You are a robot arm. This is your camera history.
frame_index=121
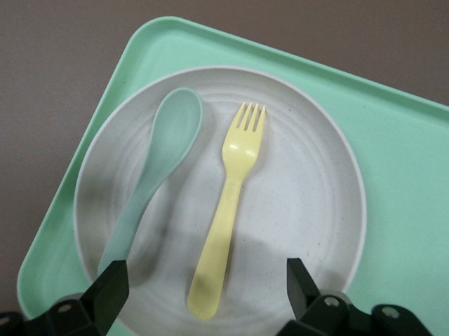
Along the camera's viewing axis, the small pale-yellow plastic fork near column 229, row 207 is 0.191 metres out.
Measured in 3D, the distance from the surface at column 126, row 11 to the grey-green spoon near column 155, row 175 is 0.160 metres.
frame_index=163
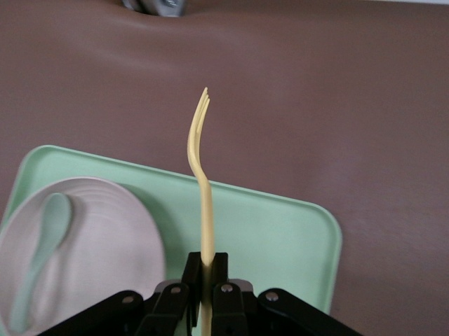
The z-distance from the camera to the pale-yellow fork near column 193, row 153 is 0.167 metres.
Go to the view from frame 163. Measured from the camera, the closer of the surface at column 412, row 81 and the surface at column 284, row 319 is the surface at column 284, row 319.
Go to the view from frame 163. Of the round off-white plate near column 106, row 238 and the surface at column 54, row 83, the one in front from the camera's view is the round off-white plate near column 106, row 238.
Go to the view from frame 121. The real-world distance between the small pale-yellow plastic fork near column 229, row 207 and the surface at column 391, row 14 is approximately 0.192 metres.
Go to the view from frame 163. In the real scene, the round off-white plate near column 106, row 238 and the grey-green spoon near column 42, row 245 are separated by 0.067 metres, point to point.
